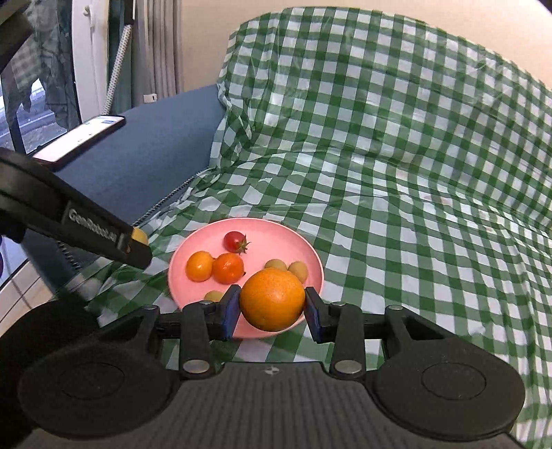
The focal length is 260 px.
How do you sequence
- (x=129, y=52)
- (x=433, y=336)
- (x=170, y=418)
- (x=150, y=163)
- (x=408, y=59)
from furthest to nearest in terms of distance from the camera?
(x=129, y=52) > (x=408, y=59) > (x=150, y=163) > (x=433, y=336) > (x=170, y=418)

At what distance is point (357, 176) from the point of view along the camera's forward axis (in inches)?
22.98

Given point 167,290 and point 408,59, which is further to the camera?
point 408,59

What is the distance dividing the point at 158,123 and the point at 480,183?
78.8cm

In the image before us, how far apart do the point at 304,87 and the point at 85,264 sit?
2.032 feet

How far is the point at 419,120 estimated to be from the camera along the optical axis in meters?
0.528

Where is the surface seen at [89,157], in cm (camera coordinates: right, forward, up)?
(-25.5, 28.4, 10.3)

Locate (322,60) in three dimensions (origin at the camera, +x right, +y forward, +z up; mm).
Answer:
(129, 554, 442)

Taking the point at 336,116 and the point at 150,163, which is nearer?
the point at 150,163

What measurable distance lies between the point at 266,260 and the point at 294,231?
63mm

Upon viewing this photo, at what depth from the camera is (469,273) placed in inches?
14.52

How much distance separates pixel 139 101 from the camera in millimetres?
745

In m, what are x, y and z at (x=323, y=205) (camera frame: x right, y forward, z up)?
(0.098, 0.491, 0.049)

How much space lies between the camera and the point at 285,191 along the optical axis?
51.5 centimetres

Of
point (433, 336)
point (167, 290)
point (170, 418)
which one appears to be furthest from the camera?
point (167, 290)

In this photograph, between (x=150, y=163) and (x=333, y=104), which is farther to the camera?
(x=333, y=104)

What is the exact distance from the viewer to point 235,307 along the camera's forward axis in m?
0.123

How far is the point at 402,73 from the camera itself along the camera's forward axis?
19.66 inches

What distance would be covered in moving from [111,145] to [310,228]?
350 millimetres

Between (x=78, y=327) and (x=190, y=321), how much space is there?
274mm

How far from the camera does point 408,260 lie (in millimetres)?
395

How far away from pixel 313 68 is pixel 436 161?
402 millimetres

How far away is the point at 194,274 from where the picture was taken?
12.51 inches
